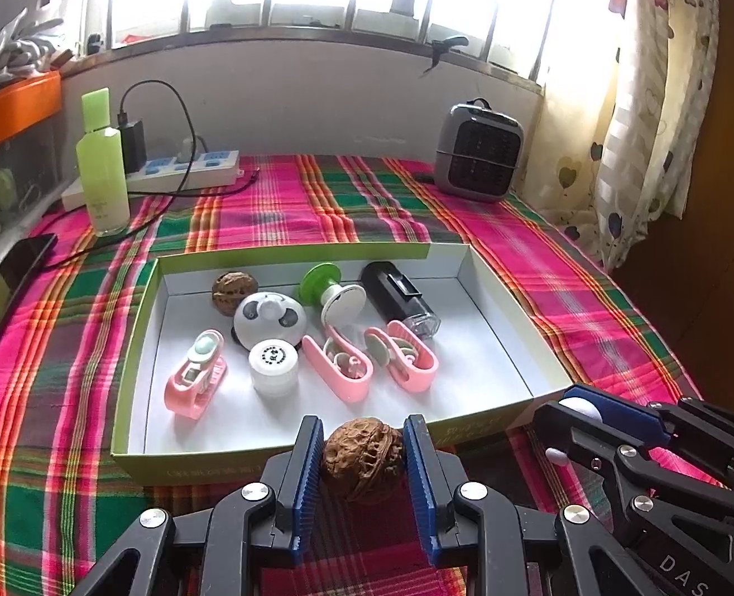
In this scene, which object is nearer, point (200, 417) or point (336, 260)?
point (200, 417)

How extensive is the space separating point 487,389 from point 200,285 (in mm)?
208

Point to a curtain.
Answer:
(641, 115)

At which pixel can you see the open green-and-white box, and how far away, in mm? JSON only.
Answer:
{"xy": [241, 427], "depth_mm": 159}

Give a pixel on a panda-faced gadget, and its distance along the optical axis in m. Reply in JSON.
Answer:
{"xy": [268, 316], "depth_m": 0.194}

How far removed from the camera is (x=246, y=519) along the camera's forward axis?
0.062 m

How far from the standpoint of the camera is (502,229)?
1.329 ft

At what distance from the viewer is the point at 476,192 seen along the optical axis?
447 mm

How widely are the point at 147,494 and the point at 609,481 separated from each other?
19.9 centimetres

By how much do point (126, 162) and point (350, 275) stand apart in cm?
34.5

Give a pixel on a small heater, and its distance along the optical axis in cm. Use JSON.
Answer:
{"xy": [476, 151], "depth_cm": 41.1}

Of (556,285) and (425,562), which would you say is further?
(556,285)

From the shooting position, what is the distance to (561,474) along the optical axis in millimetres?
162

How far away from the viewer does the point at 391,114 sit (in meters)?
0.575

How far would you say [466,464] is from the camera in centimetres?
16.3

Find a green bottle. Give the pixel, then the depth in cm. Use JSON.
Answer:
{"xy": [102, 171], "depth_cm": 24.2}

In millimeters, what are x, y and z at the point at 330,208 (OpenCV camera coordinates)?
(-39, -96, 359)

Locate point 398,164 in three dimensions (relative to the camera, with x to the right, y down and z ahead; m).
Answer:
(0.052, -0.219, 0.532)

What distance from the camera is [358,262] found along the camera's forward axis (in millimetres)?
253

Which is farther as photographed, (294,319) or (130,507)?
(294,319)

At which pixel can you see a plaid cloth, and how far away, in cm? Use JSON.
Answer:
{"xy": [529, 249], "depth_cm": 37.5}

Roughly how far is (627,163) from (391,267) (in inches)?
21.28

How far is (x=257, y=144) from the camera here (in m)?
0.543
